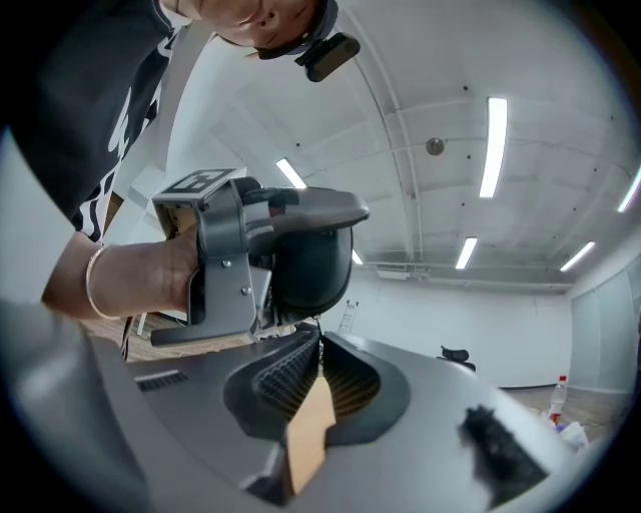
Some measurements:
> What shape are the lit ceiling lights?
They are long, narrow rectangles.
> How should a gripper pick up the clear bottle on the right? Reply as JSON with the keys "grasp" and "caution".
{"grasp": "close around the sides of the bottle's body and keep it upright", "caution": "squeeze gently so the bottle does not crumple or tip over"}
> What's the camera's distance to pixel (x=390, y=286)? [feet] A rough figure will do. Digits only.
15
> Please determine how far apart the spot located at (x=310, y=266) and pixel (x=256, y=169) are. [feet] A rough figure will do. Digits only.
12
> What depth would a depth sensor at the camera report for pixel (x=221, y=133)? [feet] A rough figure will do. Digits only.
7
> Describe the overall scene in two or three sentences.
A person in a dark top and a cap reaches an arm into a gripper device in a large, white-walled room. The fisheye view shows the gripper's ridged dark fingers near a flat tan piece hanging from a small chain. Bright strip lights line the ceiling, and a bottle stands off to the right.
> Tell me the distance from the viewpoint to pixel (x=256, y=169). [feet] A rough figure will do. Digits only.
9
